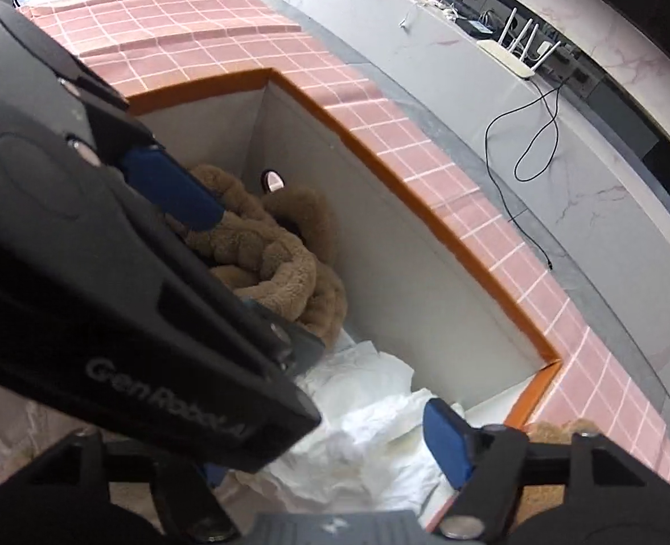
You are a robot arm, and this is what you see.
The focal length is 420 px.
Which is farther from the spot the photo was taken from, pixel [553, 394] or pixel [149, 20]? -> Pixel [149, 20], I'd say.
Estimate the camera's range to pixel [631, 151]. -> Its depth is about 115.8cm.
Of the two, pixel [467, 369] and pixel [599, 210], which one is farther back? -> Pixel [599, 210] is farther.
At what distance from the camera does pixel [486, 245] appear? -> Roughly 39.7cm.
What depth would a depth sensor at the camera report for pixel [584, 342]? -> Roughly 37.4cm.
